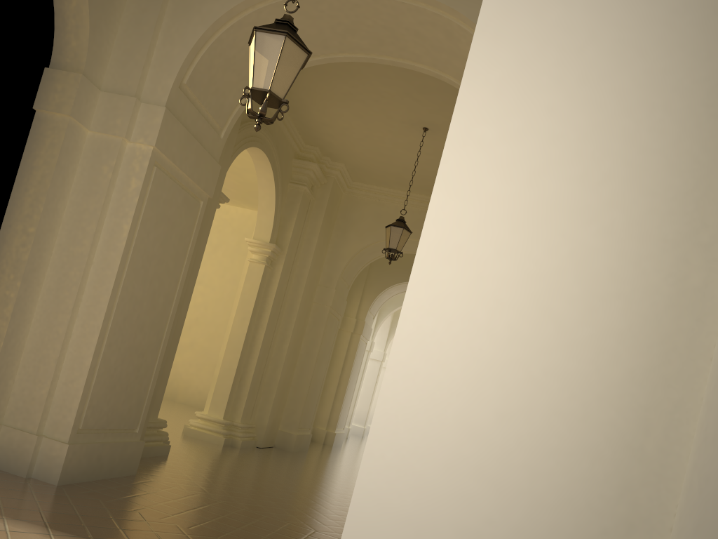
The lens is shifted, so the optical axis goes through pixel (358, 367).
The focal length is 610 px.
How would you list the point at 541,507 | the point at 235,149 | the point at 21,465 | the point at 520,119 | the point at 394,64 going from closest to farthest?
the point at 541,507 < the point at 520,119 < the point at 21,465 < the point at 394,64 < the point at 235,149

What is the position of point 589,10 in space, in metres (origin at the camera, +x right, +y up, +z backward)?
(0.44, 0.68, -1.16)

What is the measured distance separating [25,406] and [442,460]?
6.17 meters

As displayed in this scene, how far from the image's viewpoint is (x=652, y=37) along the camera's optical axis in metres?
1.14

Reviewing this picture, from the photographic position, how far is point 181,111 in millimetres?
6682

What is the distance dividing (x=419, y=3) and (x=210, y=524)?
5.66 m

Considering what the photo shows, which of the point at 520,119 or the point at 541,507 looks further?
the point at 520,119

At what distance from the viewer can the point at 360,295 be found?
1913 centimetres

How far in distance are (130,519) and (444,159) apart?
17.4 feet

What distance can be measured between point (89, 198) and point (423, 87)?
5.71 meters

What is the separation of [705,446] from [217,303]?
780 inches

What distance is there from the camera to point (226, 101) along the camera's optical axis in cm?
737

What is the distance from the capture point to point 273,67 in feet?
14.3

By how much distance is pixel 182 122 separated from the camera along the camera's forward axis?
22.2 ft

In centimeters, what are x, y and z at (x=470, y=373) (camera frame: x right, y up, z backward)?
(21, -1, -113)

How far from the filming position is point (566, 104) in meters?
1.15

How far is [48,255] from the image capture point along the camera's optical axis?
626cm

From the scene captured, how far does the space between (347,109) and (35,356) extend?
24.0 feet

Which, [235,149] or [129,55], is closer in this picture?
[129,55]

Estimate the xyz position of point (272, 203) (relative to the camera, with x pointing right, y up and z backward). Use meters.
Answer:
(-1.77, 3.34, -12.56)

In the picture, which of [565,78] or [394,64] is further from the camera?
[394,64]

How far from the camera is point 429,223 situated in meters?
1.18

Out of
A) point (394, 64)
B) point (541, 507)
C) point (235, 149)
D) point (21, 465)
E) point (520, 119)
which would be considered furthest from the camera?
point (235, 149)
